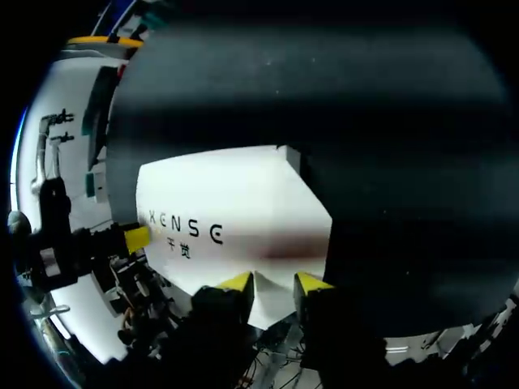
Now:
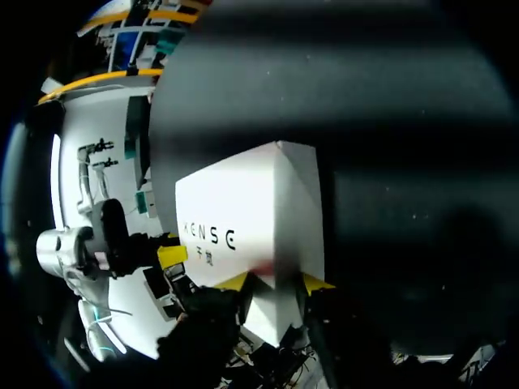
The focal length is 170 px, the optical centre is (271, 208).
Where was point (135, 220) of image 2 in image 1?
[83, 205]
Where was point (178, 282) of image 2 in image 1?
[123, 274]
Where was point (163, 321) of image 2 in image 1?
[111, 317]
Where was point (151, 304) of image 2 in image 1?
[97, 298]
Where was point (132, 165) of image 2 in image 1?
[87, 143]
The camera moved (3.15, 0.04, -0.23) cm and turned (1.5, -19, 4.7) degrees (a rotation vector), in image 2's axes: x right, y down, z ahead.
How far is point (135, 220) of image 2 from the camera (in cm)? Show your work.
In image 1: (83, 205)
Lens distortion: too large to triangulate
Depth ≈ 219.4 cm
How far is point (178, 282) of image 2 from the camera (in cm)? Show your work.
In image 1: (123, 274)
Lens distortion: too large to triangulate
Depth ≈ 215.0 cm
